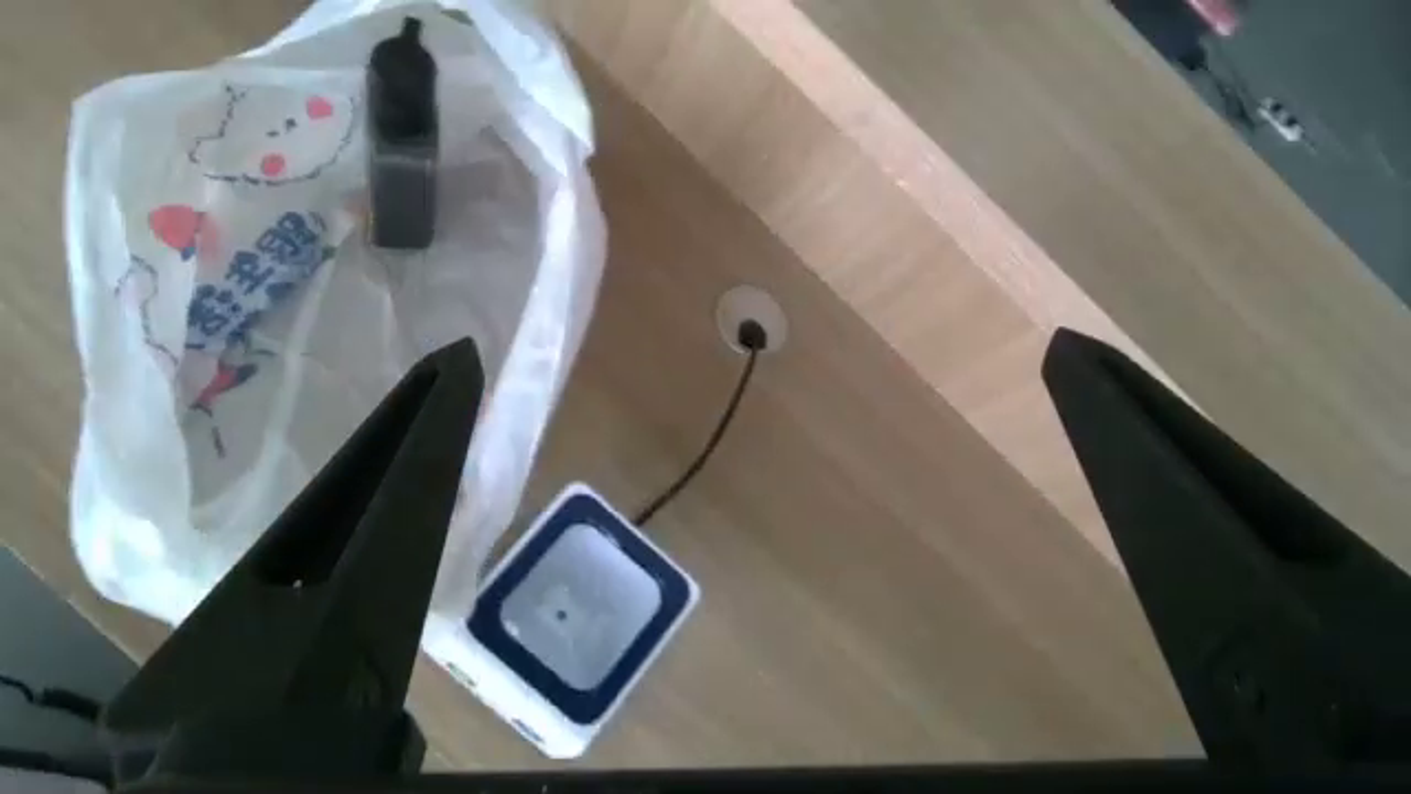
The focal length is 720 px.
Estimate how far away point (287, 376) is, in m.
0.403
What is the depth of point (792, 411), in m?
0.528
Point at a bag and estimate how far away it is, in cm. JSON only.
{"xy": [197, 398], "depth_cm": 38.2}
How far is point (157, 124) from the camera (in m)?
0.341
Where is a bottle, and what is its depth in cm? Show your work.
Location: (400, 133)
Endpoints: (371, 135), (437, 132)
Apparent size = √((437 - 371)² + (135 - 132)²) = 66 px
True size ≈ 3.2 cm
Depth = focal length · true size / apparent size = 720 · 3.2 / 66 = 34.9 cm
